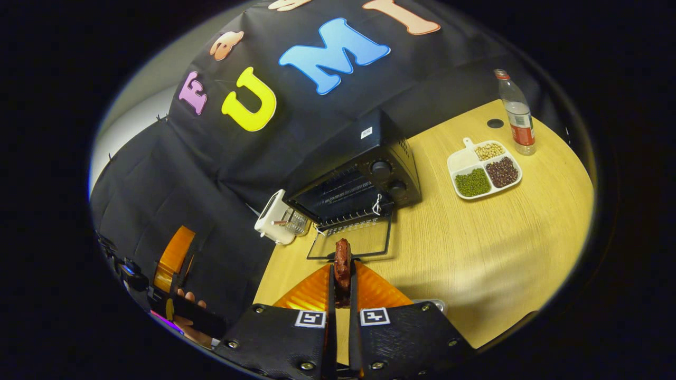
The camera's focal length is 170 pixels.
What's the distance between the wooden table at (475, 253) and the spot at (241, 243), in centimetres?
140.8

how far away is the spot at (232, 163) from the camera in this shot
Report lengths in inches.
32.5

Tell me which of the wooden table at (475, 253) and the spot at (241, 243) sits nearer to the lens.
wooden table at (475, 253)

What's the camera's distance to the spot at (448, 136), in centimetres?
40.1

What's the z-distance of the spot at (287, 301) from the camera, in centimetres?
7.4

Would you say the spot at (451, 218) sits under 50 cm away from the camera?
Yes.

